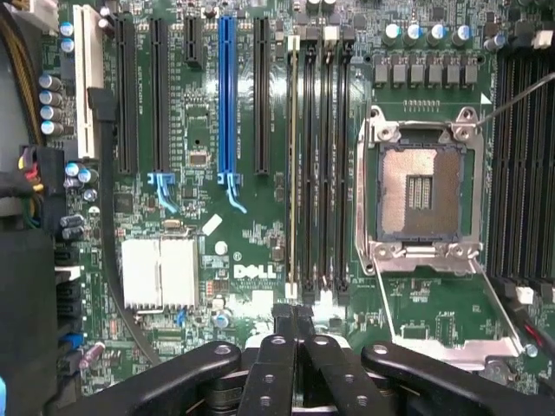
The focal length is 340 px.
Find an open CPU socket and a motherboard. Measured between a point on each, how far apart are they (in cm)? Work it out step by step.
Open CPU socket: pixel (421, 187), depth ~ 20.6 cm
Motherboard: pixel (199, 130), depth ~ 20.9 cm
Difference across the image ~ 13.9 cm
Depth difference = 20.9 - 20.6 = 0.3 cm
Straight-line distance = sqrt(difference across the image**2 + depth difference**2) = sqrt(13.9**2 + 0.3**2) = 13.9 cm
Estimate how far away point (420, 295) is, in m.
0.21
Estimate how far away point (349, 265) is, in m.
0.21
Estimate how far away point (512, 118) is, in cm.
20.3
